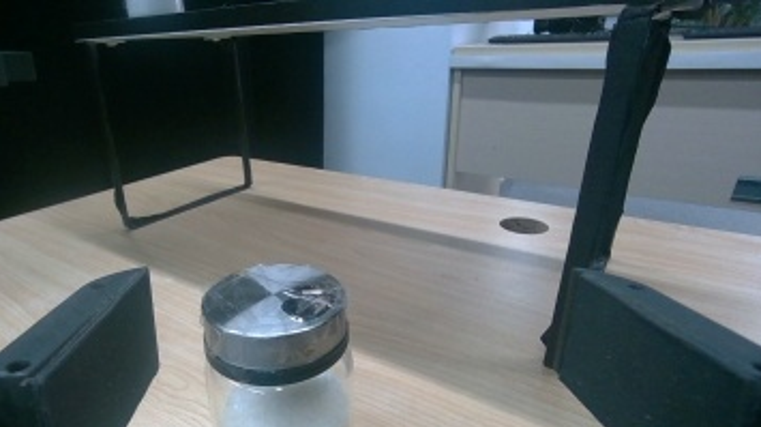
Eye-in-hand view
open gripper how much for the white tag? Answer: I don't see a white tag.
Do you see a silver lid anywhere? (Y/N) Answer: Y
